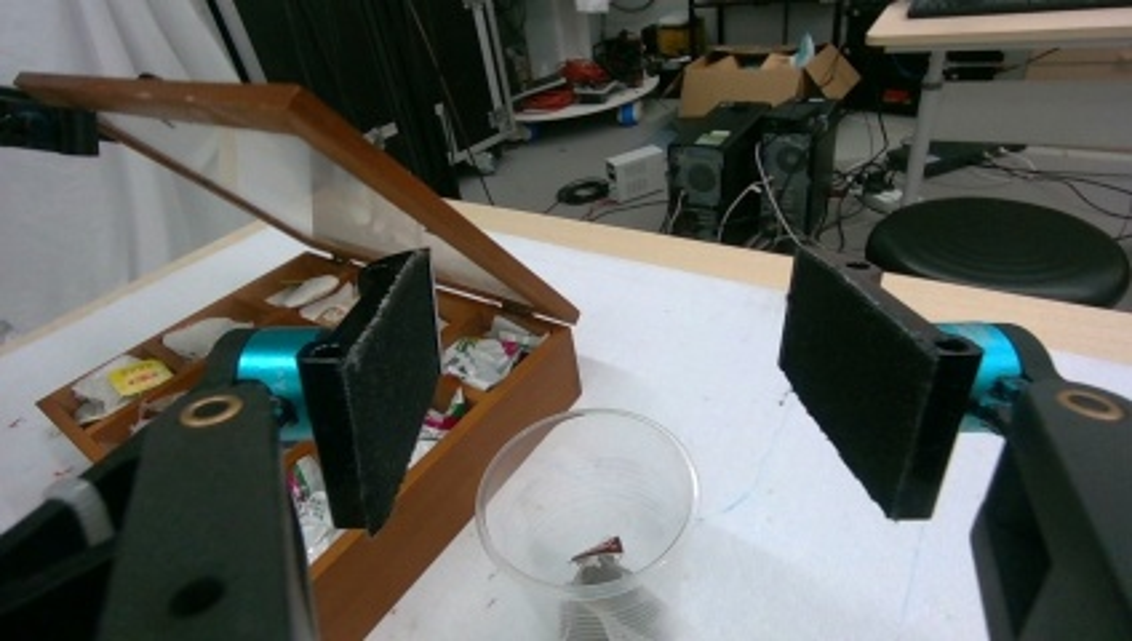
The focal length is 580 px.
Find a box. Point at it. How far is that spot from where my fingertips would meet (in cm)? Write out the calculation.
Where the fingertips would meet: pixel (611, 353), depth ≈ 11.2 cm
Box: pixel (740, 73), depth ≈ 233.8 cm
Ahead = object depth − fingertip depth = 233.8 − 11.2 = 222.6 cm
Right of the fingertips ≈ 70.0 cm
Down from the fingertips ≈ -100.2 cm
Total distance = √(ahead² + right² + down²) = √(222.6² + 70.0² + (-100.2)²) = 254.0 cm
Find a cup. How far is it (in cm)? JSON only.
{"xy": [588, 498], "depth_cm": 22.1}
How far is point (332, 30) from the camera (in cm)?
193.6
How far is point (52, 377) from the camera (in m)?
0.464
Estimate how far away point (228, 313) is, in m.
0.406
